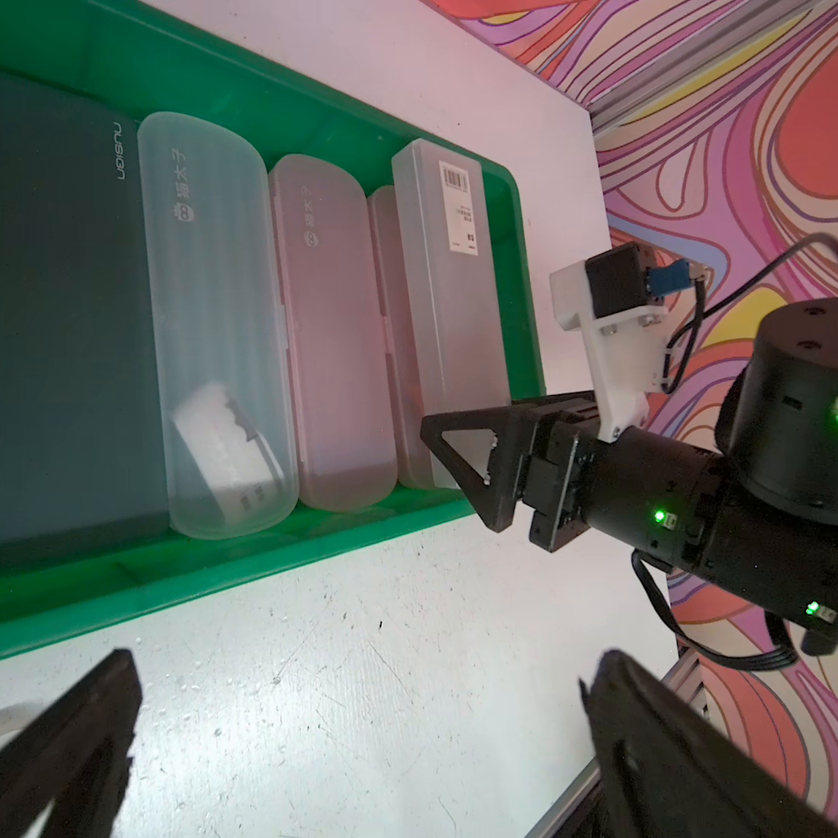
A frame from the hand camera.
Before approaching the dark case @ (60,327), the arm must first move thirteen centimetres left and three centimetres up.
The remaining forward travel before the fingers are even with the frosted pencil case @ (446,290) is twenty-six centimetres.
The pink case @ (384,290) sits twenty-eight centimetres from the gripper's fingertips.
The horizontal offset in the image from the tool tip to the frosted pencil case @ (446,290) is six centimetres right.
